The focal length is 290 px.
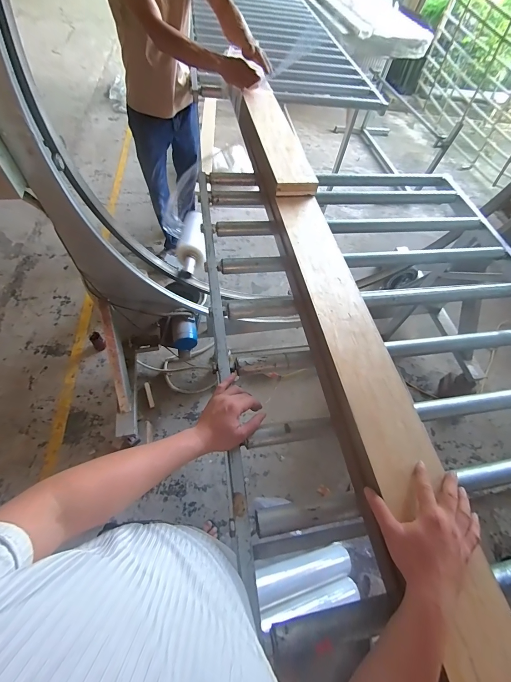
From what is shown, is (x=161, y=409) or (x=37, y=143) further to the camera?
(x=161, y=409)

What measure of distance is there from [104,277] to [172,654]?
110.7 cm

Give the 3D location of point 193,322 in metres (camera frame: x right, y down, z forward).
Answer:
(-0.289, -0.087, 1.348)

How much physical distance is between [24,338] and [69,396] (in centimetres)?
49.8

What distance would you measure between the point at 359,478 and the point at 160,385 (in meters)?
1.270

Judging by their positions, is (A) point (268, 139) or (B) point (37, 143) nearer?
(B) point (37, 143)

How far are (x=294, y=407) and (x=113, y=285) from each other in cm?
106.3

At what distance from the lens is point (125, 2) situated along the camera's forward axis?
1.107m

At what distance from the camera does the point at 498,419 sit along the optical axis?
5.560 feet

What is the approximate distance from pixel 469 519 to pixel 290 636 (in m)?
0.306

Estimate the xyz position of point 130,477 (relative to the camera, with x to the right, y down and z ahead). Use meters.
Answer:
(-0.183, 0.201, 0.424)

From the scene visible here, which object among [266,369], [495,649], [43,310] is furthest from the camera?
[43,310]

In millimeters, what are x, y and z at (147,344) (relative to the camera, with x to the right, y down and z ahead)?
(-562, 17, 1499)

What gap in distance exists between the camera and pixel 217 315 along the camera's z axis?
2.253ft

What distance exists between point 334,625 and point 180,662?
1.068 ft

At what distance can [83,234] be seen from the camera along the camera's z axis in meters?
0.938

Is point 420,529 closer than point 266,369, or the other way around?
point 420,529

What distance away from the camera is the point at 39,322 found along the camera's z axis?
174.0 centimetres

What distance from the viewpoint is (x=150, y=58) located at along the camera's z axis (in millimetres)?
1229

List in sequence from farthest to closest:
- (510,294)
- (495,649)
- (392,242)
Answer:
(392,242) → (510,294) → (495,649)

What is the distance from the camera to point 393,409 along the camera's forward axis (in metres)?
0.513

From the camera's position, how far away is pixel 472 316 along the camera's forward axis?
151.0cm

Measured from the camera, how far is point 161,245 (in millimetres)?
2070
